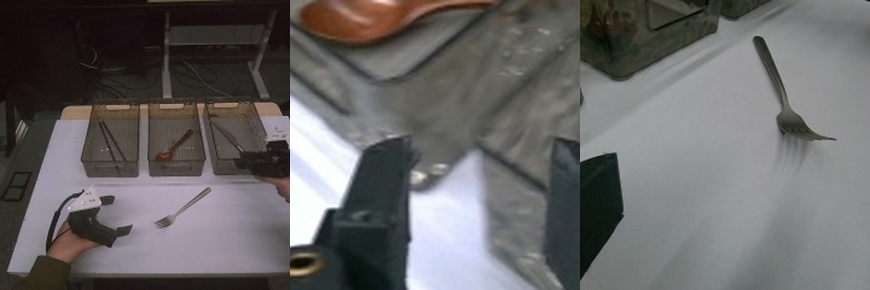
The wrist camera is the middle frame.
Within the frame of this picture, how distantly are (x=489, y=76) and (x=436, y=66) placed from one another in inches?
1.68

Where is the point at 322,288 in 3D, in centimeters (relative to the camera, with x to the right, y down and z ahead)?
(-1.4, 1.8, 6.5)

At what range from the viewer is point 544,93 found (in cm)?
19.5

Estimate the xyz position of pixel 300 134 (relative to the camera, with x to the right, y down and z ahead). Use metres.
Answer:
(-0.070, -0.006, 0.274)

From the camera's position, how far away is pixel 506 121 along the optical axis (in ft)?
0.588

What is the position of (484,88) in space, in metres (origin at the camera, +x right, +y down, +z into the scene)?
(0.022, -0.025, 0.232)

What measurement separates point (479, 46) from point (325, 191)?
10.2 centimetres

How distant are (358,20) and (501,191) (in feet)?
0.534

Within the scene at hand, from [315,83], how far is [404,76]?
81 millimetres

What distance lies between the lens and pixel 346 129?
0.251 metres

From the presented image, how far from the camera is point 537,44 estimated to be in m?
0.248

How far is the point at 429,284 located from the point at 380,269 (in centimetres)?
15.0

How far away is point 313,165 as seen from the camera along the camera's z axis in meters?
0.260

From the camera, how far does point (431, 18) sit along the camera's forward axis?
31.5 cm

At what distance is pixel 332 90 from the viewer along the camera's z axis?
246 millimetres

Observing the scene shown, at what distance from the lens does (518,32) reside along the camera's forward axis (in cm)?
22.6

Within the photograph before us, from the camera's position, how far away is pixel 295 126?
27.7cm
